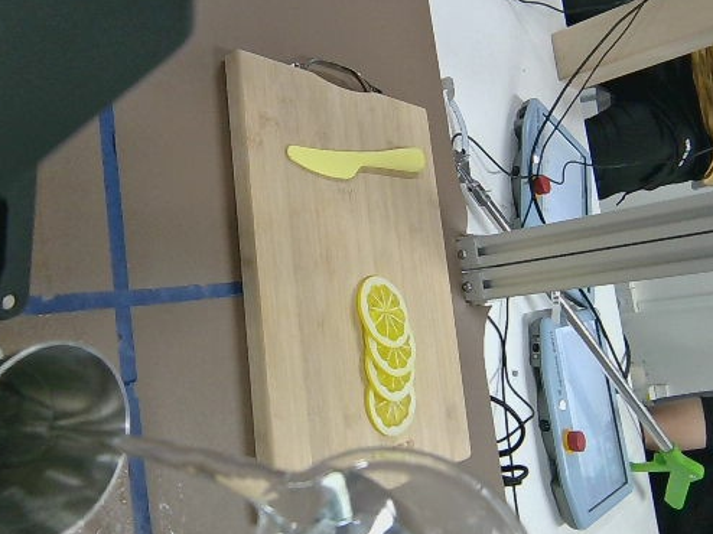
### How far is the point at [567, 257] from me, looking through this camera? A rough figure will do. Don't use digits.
twenty-four inches

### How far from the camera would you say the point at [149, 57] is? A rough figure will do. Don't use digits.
four inches

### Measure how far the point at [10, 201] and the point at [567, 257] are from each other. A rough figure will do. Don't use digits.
twenty inches

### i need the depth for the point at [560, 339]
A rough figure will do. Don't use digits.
forty inches

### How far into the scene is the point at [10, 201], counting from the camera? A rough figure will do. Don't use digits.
seven inches

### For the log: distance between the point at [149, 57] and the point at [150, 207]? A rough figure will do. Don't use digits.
thirteen inches

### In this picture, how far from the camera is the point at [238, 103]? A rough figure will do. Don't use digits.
eighteen inches

